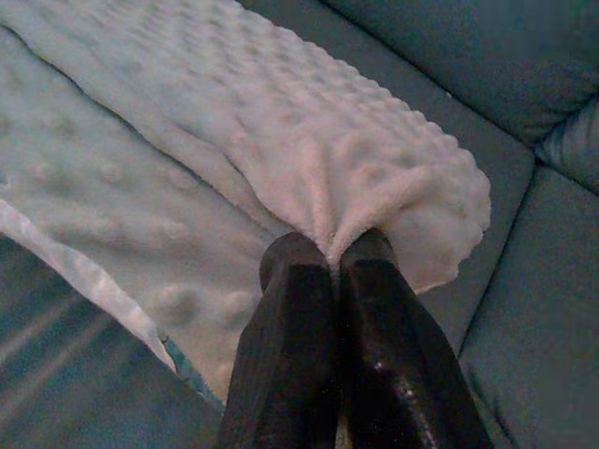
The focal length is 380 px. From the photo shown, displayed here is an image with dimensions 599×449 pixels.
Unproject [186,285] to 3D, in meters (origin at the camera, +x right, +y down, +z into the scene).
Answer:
(-0.028, 0.017, 0.096)

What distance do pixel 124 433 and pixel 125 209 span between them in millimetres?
118

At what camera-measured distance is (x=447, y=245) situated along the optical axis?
12.4 centimetres

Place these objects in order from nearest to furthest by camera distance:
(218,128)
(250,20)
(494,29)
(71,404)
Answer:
(218,128)
(71,404)
(250,20)
(494,29)

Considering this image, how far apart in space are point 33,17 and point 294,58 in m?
0.110

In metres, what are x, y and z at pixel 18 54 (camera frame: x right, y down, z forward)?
(-0.103, -0.061, 0.139)

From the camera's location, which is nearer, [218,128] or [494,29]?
[218,128]

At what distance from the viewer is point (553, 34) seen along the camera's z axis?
35.2cm

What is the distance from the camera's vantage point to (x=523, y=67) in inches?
14.63

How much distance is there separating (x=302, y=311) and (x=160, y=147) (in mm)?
82

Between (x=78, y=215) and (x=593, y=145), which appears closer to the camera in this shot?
(x=78, y=215)

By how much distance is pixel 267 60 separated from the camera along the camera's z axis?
0.186 metres

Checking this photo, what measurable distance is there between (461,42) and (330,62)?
0.250 metres

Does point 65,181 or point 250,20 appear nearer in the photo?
point 65,181

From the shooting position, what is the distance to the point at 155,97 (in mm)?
135

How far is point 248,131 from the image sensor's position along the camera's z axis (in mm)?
127

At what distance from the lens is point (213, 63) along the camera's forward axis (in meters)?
0.169

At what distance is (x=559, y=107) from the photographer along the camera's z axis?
1.238ft

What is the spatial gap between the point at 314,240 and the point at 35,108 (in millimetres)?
104

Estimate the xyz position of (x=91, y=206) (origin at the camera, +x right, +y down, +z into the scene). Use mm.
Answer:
(-56, -4, 102)

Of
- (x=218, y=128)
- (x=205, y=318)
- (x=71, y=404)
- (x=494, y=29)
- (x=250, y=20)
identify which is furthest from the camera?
(x=494, y=29)

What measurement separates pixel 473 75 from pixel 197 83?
0.341 metres

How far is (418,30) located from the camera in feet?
1.276
